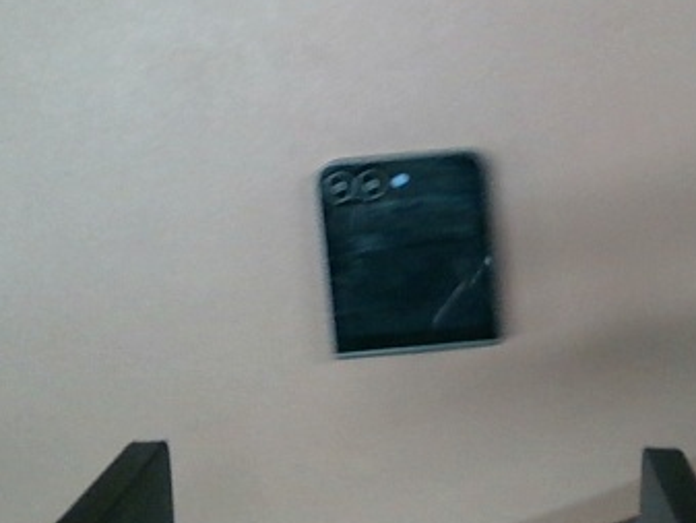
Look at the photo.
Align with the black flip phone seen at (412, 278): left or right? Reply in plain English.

Aligning the TCP with the black flip phone seen at (412, 278) requires a shift to the left.

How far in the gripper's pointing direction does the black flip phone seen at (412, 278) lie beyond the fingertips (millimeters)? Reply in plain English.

To be level with the black flip phone seen at (412, 278), the gripper must still advance 182 mm.

